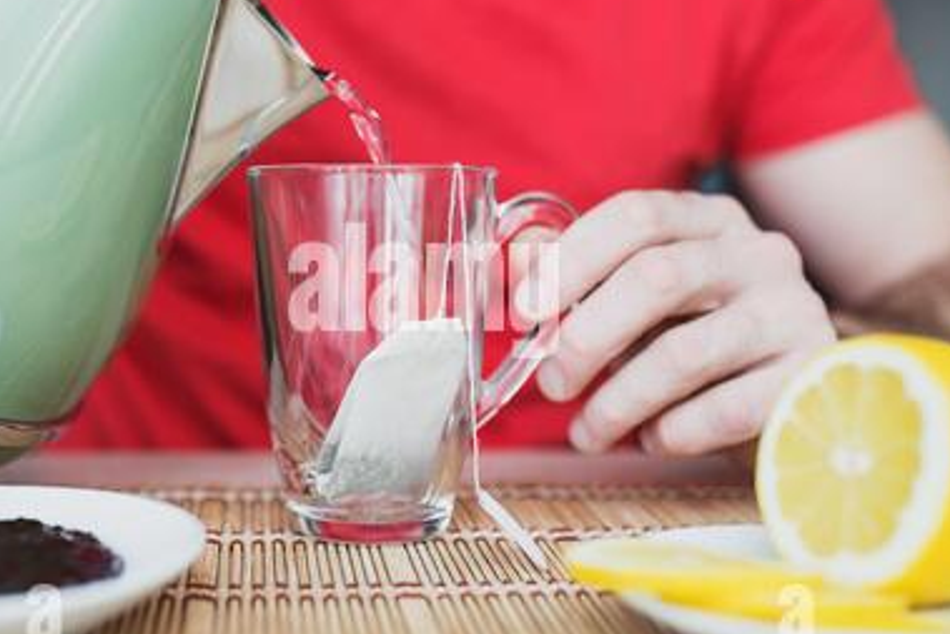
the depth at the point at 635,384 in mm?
681 mm
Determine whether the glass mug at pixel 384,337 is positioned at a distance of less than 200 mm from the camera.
No
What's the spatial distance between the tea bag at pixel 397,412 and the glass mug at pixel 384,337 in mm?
23 mm
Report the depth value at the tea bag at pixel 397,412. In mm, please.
600 mm
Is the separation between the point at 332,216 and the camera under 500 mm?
No
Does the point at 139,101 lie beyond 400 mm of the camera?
Yes
